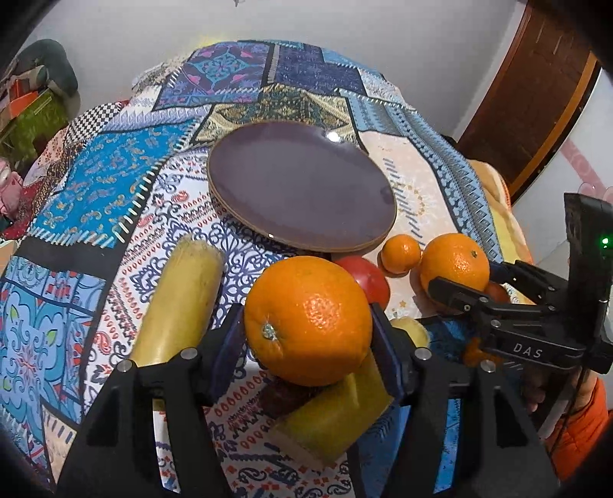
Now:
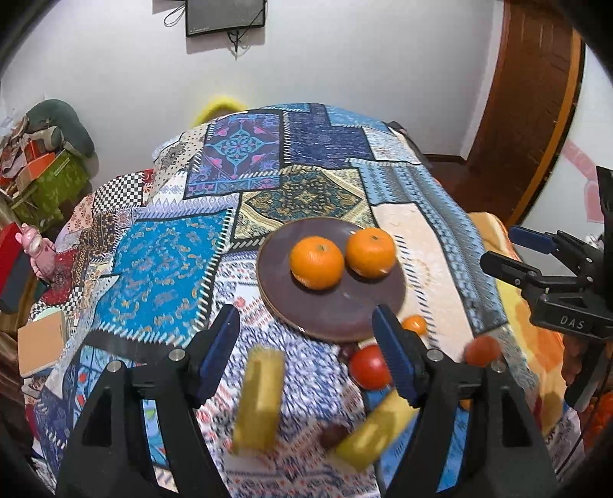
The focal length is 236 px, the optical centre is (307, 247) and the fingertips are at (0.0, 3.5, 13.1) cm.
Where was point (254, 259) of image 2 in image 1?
[209, 153]
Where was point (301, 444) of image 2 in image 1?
[232, 405]
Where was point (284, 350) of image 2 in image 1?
[226, 257]
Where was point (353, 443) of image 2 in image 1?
[313, 418]
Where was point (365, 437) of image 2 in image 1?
[333, 413]
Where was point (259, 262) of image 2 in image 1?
[212, 154]
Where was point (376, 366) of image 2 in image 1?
[358, 283]
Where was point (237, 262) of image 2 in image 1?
[190, 155]
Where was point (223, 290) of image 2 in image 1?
[165, 183]
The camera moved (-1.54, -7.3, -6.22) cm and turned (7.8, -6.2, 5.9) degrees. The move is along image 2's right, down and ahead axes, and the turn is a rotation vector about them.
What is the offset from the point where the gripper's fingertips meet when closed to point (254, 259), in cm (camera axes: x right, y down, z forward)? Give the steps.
Same point in image 1: (209, 153)
Lens distortion: too large to triangulate
Estimated depth ≈ 30.3 cm
Right of the camera ≈ -6.9 cm
Down from the camera ≈ 1.7 cm
From the fingertips = (right, down, depth) − fingertips = (-6.9, 1.7, 30.3) − (0.0, 3.5, 13.1) = (-6.9, -1.8, 17.2) cm
Between the fingers? no
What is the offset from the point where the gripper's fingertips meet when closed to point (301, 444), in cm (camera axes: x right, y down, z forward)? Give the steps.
Same point in image 1: (232, 405)
Lens distortion: too large to triangulate
Estimated depth ≈ 15.3 cm
Right of the camera ≈ -0.5 cm
Down from the camera ≈ 17.3 cm
From the fingertips = (right, down, depth) − fingertips = (-0.5, 17.3, 15.3) − (0.0, 3.5, 13.1) = (-0.5, 13.8, 2.2) cm
Between the fingers? no
